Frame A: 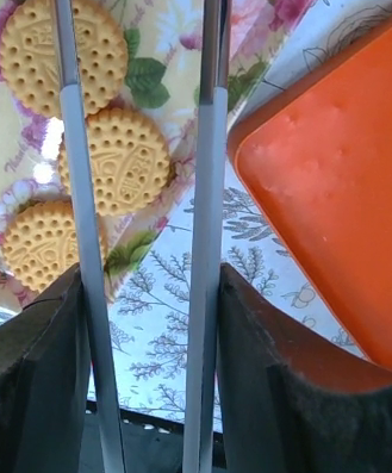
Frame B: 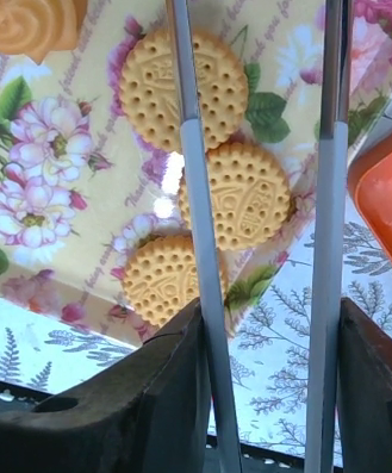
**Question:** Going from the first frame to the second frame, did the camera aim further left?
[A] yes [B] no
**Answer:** A

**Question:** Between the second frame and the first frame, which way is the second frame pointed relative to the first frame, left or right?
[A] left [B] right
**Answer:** A

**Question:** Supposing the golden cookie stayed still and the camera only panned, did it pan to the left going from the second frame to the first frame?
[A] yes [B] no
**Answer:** B

